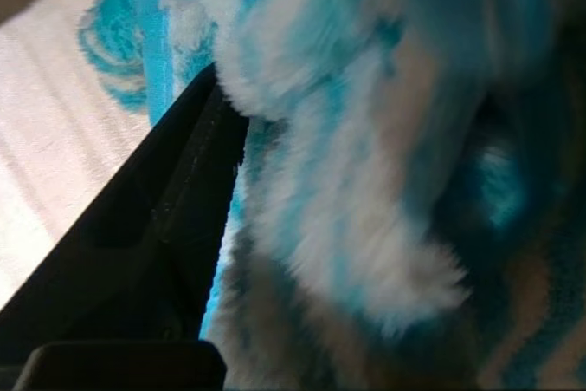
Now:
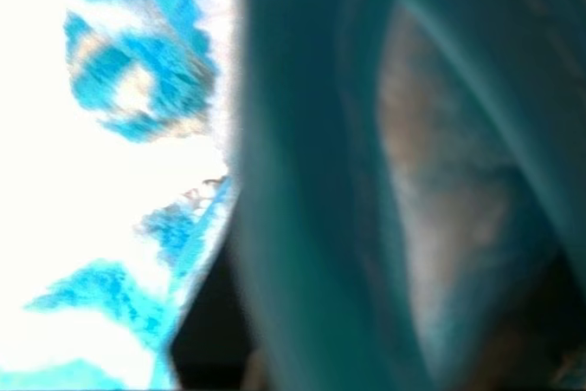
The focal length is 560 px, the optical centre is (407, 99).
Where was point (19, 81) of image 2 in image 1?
[52, 204]
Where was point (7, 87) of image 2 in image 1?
[41, 210]
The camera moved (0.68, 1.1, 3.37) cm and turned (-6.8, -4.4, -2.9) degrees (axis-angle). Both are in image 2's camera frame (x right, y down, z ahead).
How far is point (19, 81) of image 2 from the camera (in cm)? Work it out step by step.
Match in image 1: (52, 204)
Lens distortion: small
With the camera's turn undone = (52, 204) rotated by (6.8, 4.4, 2.9) degrees = (111, 117)
Disparity in x = 111 − 19 = 92 px
Pixels from centre = 111 − 407 = -296 px
Depth = (focal length × move right − pixels from centre × move ahead) ÷ disparity = (560 × 0.68 − (-296) × 3.37) ÷ 92 = (380.8 − (-997.52)) ÷ 92 = 1378.32 ÷ 92 = 15.0 cm
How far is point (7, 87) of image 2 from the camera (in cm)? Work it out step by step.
Match in image 1: (41, 210)
Lens distortion: small
With the camera's turn undone = (41, 210) rotated by (6.8, 4.4, 2.9) degrees = (101, 122)
Disparity in x = 101 − 7 = 94 px
Pixels from centre = 101 − 407 = -306 px
Depth = (focal length × move right − pixels from centre × move ahead) ÷ disparity = (560 × 0.68 − (-306) × 3.37) ÷ 94 = (380.8 − (-1031.22)) ÷ 94 = 1412.02 ÷ 94 = 15.0 cm
